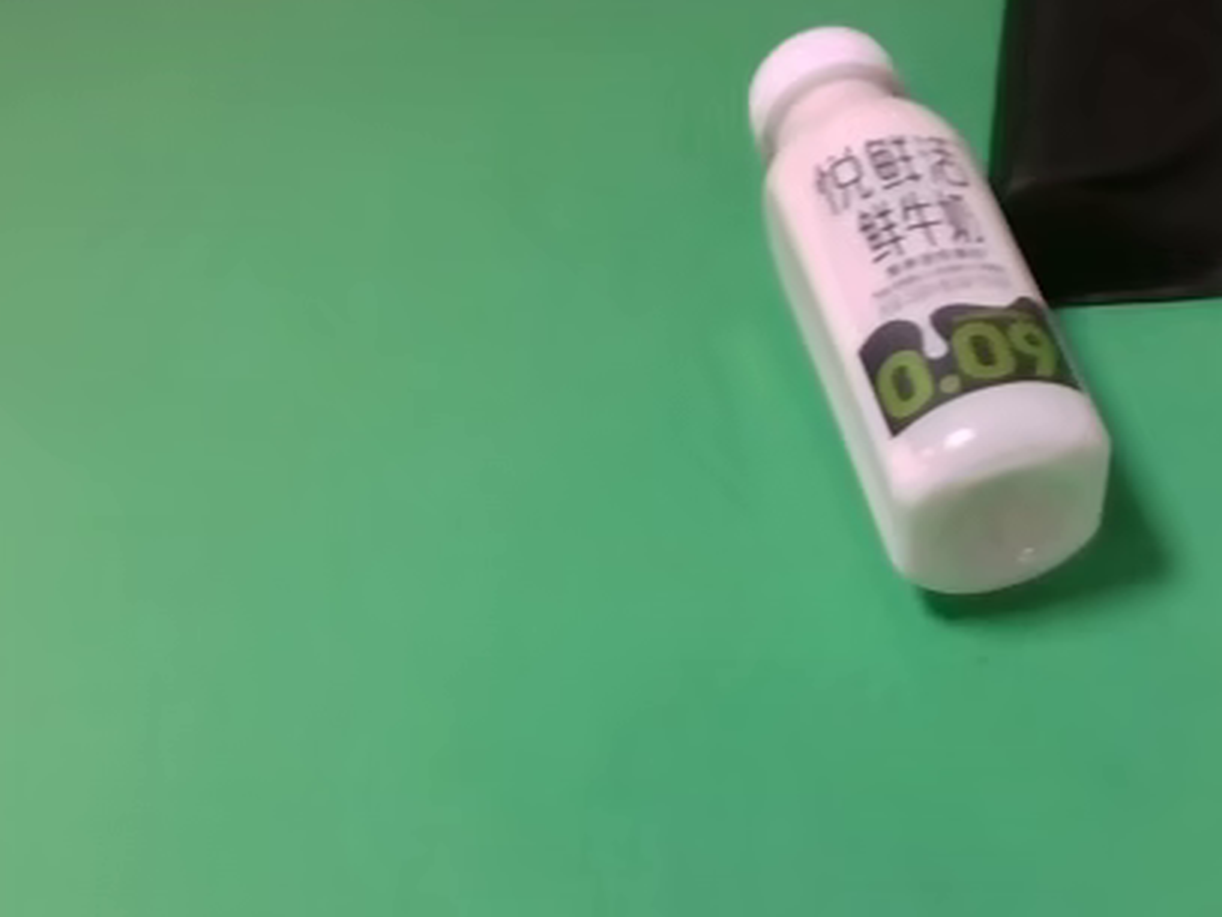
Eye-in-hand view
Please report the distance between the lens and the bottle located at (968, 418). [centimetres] ~34.0 cm.
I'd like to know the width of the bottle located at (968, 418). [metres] ~0.046 m.
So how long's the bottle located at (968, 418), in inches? ~5.0 in.
